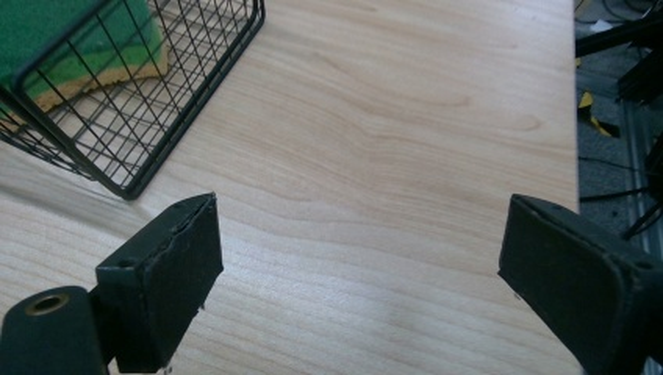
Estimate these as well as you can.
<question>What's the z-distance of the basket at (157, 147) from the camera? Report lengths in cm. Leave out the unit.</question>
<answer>17</answer>
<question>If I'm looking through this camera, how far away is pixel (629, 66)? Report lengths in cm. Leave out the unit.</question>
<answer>108</answer>
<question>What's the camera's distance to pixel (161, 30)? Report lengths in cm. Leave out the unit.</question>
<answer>21</answer>
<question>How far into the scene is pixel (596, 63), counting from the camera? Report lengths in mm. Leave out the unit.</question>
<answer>1078</answer>
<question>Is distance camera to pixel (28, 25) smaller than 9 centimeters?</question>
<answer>no</answer>
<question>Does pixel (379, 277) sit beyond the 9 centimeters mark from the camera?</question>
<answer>yes</answer>
